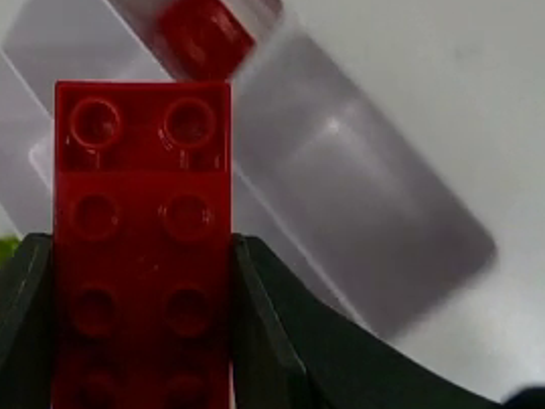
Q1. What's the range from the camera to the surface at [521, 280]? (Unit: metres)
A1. 0.364 m

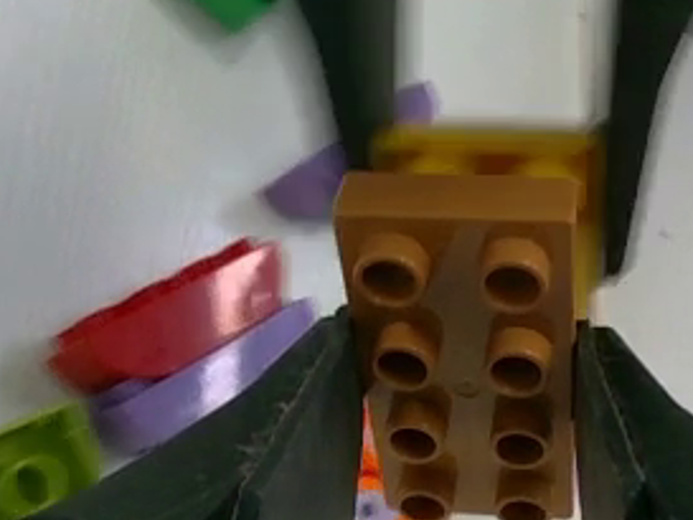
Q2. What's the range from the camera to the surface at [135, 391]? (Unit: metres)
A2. 0.266 m

